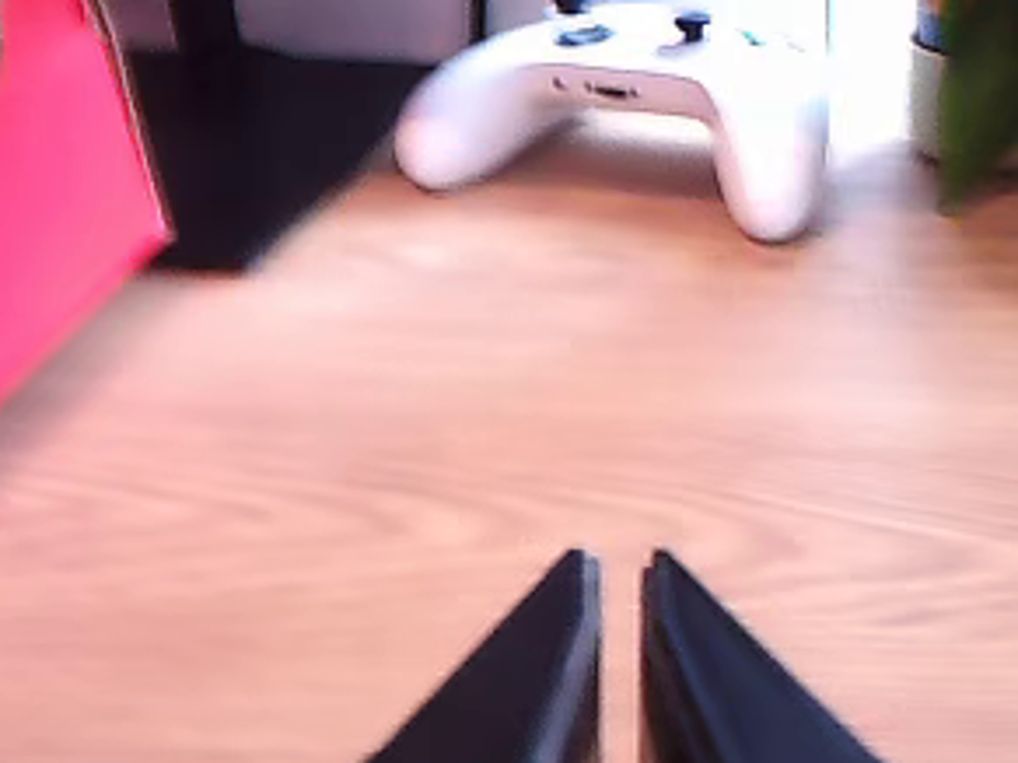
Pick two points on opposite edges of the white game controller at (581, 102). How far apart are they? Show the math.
True span: about 14.2 cm
Endpoints: (429, 79), (823, 139)
Span in pixels = sqrt((823 - 429)^2 + (139 - 79)^2) = 399 px
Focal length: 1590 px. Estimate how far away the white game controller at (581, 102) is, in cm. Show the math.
Depth = focal length * true span / span in pixels = 1590 * 14.2 / 399 = 56.6 cm
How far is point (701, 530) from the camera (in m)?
0.380
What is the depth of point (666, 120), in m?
0.605
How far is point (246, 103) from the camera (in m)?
0.635
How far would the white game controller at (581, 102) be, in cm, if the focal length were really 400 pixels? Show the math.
Depth = focal length * true span / span in pixels = 400 * 14.2 / 399 = 14.2 cm
